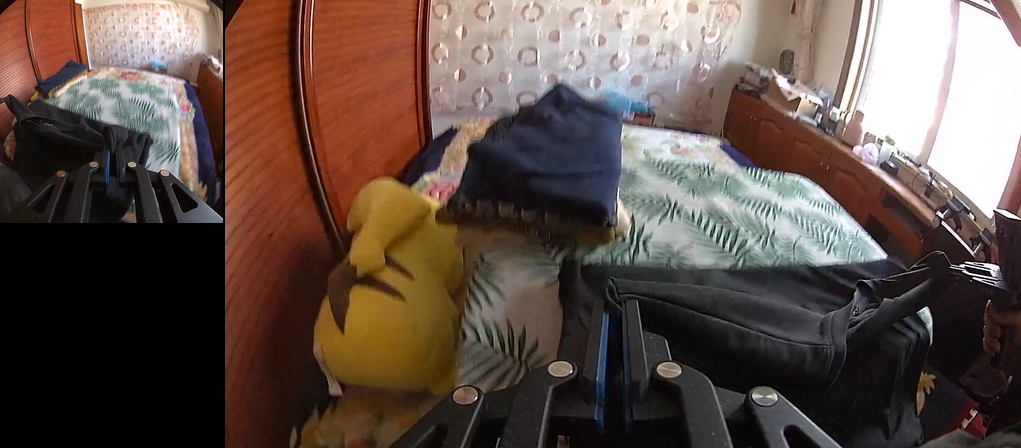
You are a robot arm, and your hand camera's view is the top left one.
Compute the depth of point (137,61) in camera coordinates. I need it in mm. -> ~1921 millimetres.
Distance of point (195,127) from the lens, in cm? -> ~54.7 centimetres.
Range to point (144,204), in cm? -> ~3.6 centimetres.
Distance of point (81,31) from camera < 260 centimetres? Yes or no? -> Yes.
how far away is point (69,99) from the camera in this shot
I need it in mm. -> ~383 millimetres.
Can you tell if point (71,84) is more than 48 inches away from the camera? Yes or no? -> No.
